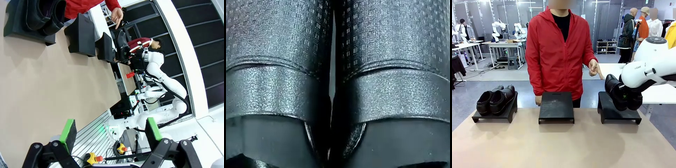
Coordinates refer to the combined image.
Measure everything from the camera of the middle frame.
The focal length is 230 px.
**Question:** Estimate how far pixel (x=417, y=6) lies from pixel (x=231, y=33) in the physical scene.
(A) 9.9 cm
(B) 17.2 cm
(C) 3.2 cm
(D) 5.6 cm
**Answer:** (A) 9.9 cm

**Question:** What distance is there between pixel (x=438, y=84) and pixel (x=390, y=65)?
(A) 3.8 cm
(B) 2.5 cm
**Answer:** (B) 2.5 cm

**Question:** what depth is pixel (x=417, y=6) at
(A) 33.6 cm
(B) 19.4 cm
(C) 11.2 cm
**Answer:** (C) 11.2 cm

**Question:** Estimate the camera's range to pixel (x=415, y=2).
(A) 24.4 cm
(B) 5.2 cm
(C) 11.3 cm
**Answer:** (C) 11.3 cm

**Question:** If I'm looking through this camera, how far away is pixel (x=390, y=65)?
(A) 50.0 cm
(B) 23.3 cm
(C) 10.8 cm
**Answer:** (C) 10.8 cm

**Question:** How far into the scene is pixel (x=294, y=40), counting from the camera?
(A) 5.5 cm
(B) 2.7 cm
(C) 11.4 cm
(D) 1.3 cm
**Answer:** (C) 11.4 cm

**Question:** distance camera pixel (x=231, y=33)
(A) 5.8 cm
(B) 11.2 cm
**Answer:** (B) 11.2 cm

